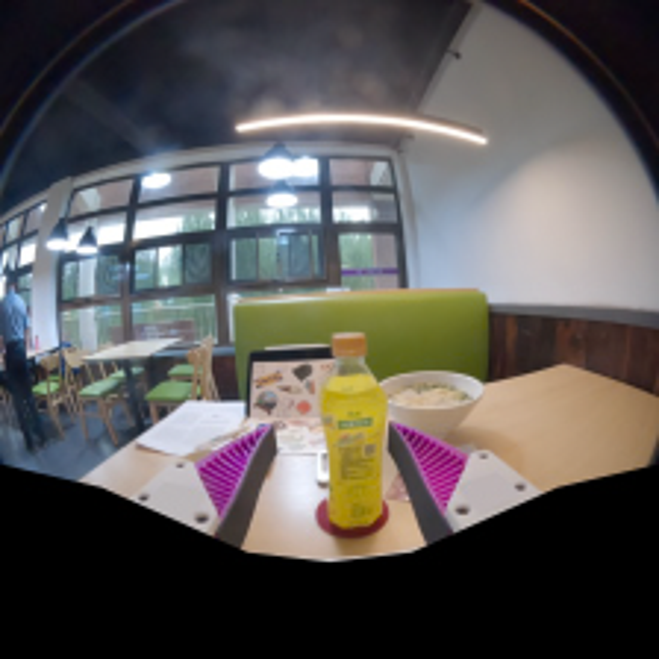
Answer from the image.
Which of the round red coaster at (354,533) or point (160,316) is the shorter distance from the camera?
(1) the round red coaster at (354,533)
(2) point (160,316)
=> (1)
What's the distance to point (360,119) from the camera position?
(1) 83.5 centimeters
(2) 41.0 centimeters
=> (1)
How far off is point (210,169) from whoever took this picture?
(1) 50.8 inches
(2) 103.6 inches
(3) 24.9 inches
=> (2)
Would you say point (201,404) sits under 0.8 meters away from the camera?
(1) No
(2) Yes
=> (2)
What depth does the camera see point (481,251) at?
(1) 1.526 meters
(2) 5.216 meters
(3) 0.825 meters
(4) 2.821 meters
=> (1)
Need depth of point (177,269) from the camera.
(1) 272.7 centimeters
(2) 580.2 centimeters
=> (1)
